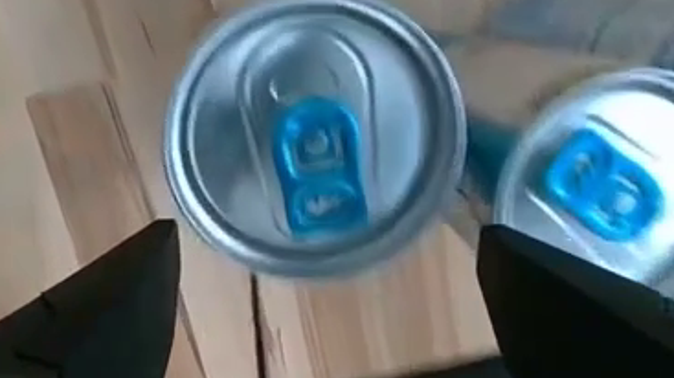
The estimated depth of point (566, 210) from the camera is 4.6 inches.
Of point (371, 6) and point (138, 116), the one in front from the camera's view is point (371, 6).
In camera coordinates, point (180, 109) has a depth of 3.8 inches.
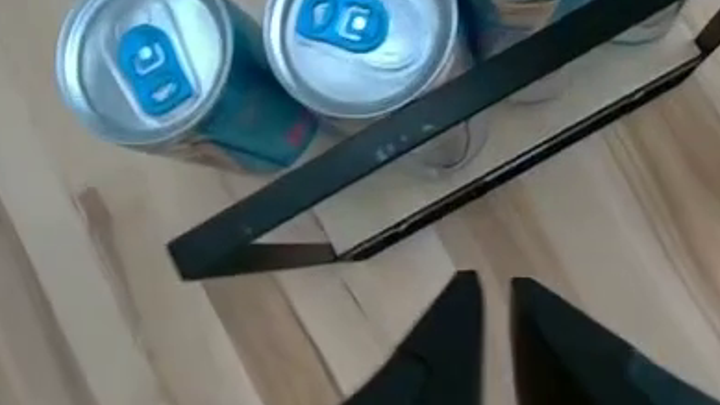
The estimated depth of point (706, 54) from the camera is 10.2 inches.
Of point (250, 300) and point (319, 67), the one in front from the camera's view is point (319, 67).
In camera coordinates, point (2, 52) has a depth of 16.2 inches.
